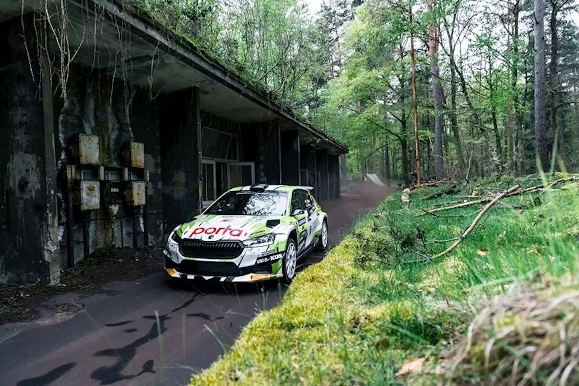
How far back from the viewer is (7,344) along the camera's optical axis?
12.7ft

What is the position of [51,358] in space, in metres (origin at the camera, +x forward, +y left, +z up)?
(3.58, 2.30, -1.60)

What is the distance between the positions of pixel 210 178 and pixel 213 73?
5.40 meters

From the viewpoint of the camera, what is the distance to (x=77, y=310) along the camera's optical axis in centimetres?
488

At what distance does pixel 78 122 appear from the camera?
298 inches

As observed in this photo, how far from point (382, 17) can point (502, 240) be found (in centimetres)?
2075

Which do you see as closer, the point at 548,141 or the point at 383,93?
the point at 548,141

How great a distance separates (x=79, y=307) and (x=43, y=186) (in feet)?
6.62

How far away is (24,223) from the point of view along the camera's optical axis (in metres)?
5.76

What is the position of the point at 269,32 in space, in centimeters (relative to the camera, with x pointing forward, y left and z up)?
(1372, 75, 594)

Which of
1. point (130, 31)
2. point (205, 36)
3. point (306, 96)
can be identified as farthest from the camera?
point (306, 96)

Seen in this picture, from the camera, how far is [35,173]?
18.7 feet

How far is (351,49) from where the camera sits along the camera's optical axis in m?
26.4

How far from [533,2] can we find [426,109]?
1103 cm

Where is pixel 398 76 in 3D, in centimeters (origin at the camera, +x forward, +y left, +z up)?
(2473, -727, 780)

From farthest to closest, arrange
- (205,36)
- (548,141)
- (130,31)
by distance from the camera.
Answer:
(548,141)
(205,36)
(130,31)

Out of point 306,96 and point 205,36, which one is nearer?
point 205,36

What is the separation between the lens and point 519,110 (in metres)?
19.9

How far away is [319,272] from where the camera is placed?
13.6ft

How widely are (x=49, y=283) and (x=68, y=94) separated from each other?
3.80m

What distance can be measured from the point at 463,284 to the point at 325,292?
43.3 inches

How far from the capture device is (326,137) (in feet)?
65.8

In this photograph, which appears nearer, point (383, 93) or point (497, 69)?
point (497, 69)
